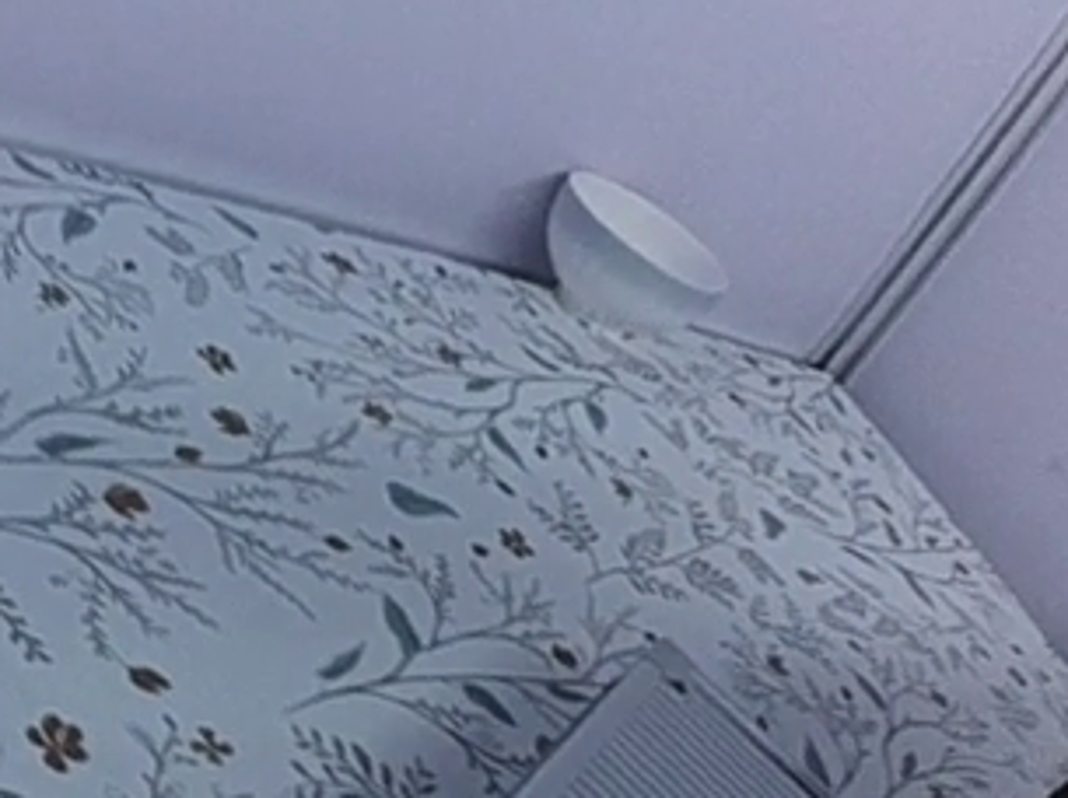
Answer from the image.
the small white bowl located at (x=628, y=264)_width - 0.109 metres.
